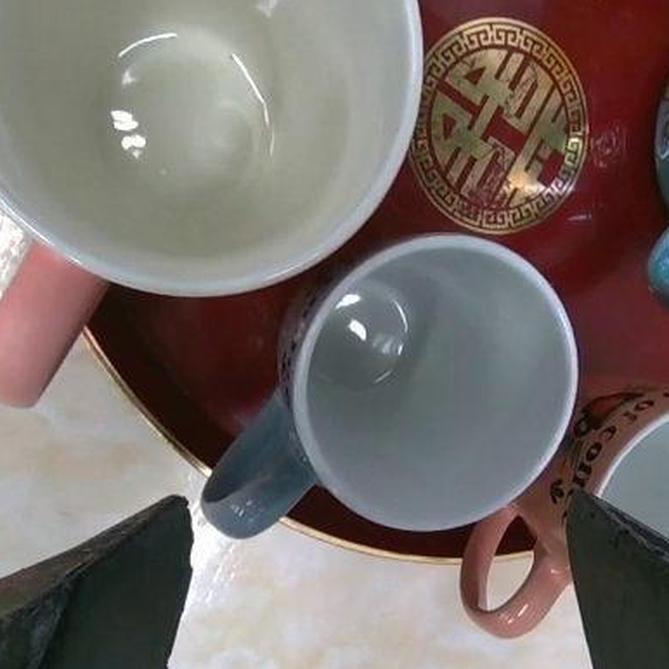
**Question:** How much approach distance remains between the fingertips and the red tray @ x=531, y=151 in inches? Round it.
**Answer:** Moving straight along its axis, the tool tip reaches the level of the red tray @ x=531, y=151 after 6 in.

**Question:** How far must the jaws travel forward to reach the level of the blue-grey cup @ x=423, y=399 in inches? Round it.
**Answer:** Depth-wise, along the approach, the blue-grey cup @ x=423, y=399 lies in front of the fingers by 2 in.

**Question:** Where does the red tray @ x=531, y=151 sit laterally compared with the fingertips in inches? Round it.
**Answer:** The left/right displacement of the red tray @ x=531, y=151 relative to the tool tip is 2 in to the right.

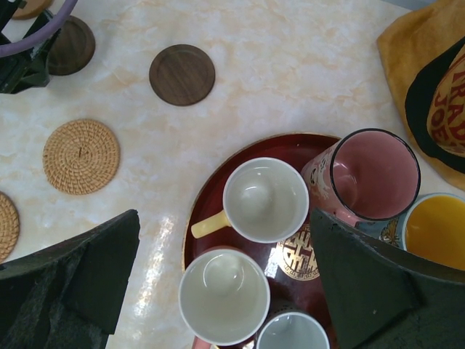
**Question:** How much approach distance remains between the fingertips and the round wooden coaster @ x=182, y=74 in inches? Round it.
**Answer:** Moving straight along its axis, the tool tip reaches the level of the round wooden coaster @ x=182, y=74 after 11 in.

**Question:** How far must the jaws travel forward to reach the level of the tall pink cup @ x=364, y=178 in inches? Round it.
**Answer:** Depth-wise, along the approach, the tall pink cup @ x=364, y=178 lies in front of the fingers by 5 in.

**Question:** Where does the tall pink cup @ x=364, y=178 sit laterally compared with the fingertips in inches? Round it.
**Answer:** The left/right displacement of the tall pink cup @ x=364, y=178 relative to the tool tip is 6 in to the right.

